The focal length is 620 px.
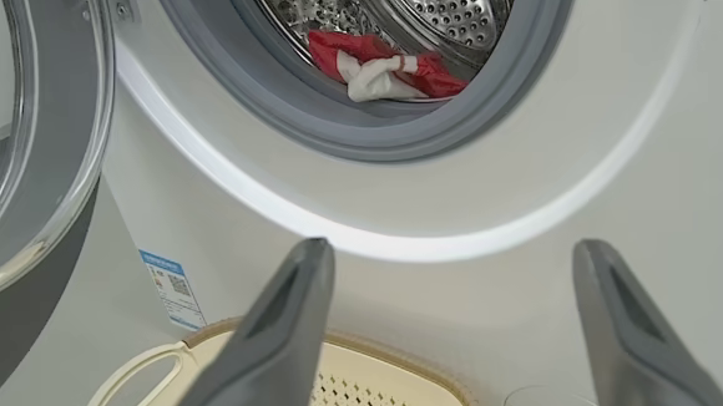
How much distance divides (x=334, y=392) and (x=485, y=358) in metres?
0.145

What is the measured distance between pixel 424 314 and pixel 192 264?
0.255m

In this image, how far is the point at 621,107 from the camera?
0.317m

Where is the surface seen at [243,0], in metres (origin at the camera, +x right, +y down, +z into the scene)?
(-0.092, -0.161, 0.511)

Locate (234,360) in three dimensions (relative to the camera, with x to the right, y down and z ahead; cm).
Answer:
(-1.7, 2.1, 8.1)

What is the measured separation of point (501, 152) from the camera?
0.374 meters

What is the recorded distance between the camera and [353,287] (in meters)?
0.484

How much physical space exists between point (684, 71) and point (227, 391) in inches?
10.89

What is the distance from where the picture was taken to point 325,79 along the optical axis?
1.642ft

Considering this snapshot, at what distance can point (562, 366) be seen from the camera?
0.414 m

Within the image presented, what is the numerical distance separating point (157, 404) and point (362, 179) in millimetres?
246

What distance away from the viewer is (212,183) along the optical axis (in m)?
0.512

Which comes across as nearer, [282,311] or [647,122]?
[282,311]

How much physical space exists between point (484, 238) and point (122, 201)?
0.371 meters

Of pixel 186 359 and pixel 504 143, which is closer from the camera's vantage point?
pixel 504 143

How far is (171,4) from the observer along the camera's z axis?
0.471 meters

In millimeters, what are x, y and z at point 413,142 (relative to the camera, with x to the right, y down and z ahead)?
(34, -40, 403)

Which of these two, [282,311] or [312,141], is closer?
[282,311]

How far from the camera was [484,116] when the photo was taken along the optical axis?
0.364m

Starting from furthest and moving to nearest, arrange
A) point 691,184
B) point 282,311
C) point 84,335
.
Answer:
point 84,335
point 691,184
point 282,311

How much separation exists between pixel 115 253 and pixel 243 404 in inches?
35.66

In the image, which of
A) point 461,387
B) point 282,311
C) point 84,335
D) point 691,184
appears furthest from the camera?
point 84,335

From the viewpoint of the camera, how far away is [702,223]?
12.10 inches
